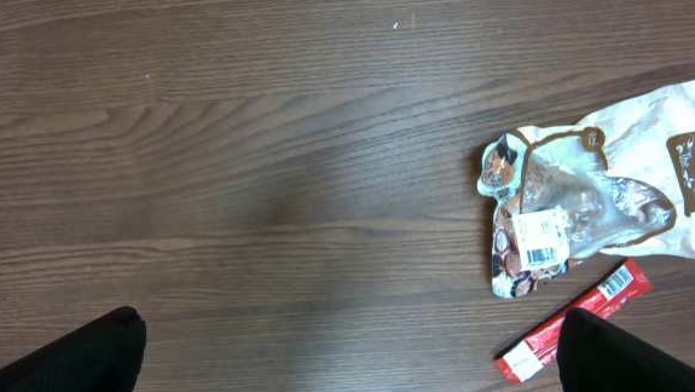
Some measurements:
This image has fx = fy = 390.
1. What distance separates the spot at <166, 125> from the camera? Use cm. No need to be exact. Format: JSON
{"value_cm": 36}
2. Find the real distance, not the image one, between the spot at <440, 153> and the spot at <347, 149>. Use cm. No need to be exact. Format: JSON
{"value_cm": 9}
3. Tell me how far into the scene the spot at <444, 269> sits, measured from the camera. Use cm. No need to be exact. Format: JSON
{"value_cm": 37}
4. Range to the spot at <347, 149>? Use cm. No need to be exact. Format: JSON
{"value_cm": 36}
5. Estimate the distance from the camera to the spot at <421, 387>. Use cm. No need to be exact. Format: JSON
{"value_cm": 37}
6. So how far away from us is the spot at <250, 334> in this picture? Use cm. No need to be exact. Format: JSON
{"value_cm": 37}
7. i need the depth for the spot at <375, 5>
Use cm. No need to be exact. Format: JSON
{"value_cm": 36}
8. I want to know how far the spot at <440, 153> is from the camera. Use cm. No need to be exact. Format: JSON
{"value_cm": 36}
